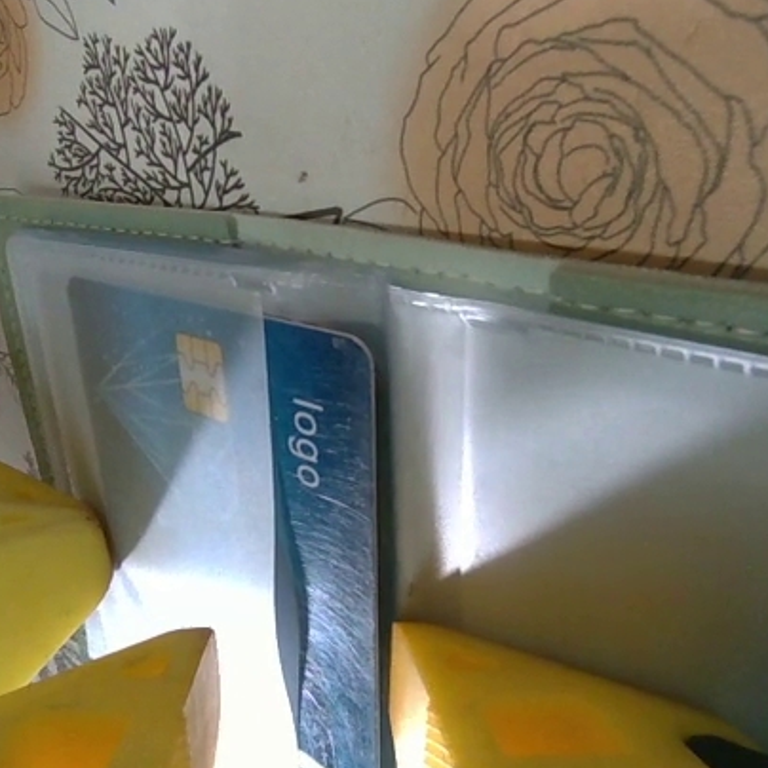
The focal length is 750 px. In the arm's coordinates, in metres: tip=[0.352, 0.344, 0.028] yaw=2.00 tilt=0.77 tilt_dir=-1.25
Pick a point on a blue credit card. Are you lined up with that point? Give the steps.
Blue credit card: at (320, 474)
Going straight down, the gripper lands at: (337, 636)
Gap right in the picture ≈ -0.001 m
Gap up in the picture ≈ 0.024 m
Picture right, in the arm's axes = (cos(yaw), sin(yaw)) = (cos(2.00), sin(2.00)) = (-0.416, 0.909)
Picture up, in the arm's axes = (-sin(yaw), cos(yaw)) = (-0.909, -0.416)
Move = gap right × picture right + gap up × picture up = -0.001 × (-0.416, 0.909) + 0.024 × (-0.909, -0.416) = (-0.021, -0.011) m
New position = tip + move = (0.352, 0.344) + (-0.021, -0.011) = (0.331, 0.333) m
Length of the move = √((-0.021)² + (-0.011)²) = 0.024 m
Lined up (within 0.02 m)? 0.024 ≥ 0.02, so no
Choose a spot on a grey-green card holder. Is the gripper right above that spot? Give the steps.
Grey-green card holder: at (447, 267)
Going straight down, the gripper lands at: (337, 636)
Gap right in the picture ≈ 0.012 m
Gap up in the picture ≈ 0.051 m
Picture right, in the arm's axes = (cos(yaw), sin(yaw)) = (cos(2.00), sin(2.00)) = (-0.416, 0.909)
Picture up, in the arm's axes = (-sin(yaw), cos(yaw)) = (-0.909, -0.416)
Move = gap right × picture right + gap up × picture up = 0.012 × (-0.416, 0.909) + 0.051 × (-0.909, -0.416) = (-0.051, -0.010) m
New position = tip + move = (0.352, 0.344) + (-0.051, -0.010) = (0.301, 0.334) m
Length of the move = √((-0.051)² + (-0.010)²) = 0.052 m
Lined up (within 0.02 m)? 0.052 ≥ 0.02, so no
